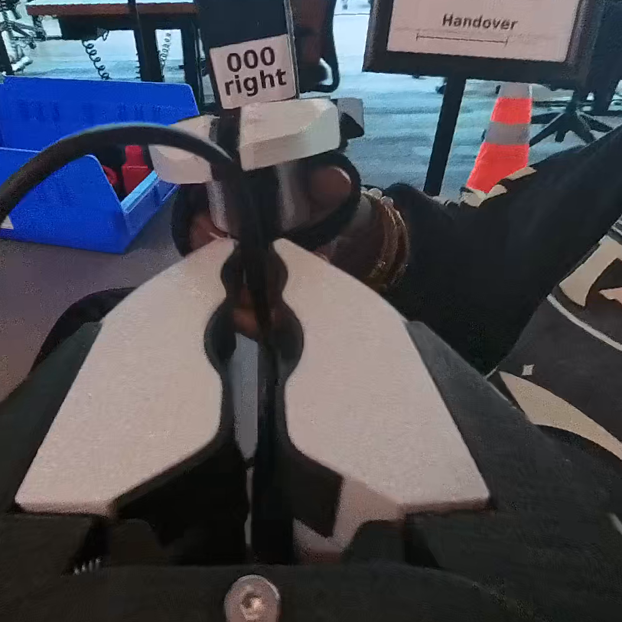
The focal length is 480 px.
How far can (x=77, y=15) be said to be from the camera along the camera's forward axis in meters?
1.490

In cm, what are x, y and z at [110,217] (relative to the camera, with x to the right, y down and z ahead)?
(-18.0, -8.4, 39.5)

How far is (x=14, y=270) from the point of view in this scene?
40.4cm

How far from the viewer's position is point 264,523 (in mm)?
255

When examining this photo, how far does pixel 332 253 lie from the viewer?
251 mm

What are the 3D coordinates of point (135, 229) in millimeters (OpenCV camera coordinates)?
(-167, -78, 423)

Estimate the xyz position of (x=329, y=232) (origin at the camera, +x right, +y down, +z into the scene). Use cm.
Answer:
(0.5, -3.0, 17.6)

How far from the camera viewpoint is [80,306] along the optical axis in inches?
13.44

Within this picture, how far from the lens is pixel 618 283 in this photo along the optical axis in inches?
10.29

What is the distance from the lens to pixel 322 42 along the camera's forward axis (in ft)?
6.447

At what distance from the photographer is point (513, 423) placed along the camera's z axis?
7.9cm

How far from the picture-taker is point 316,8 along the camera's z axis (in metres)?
1.795
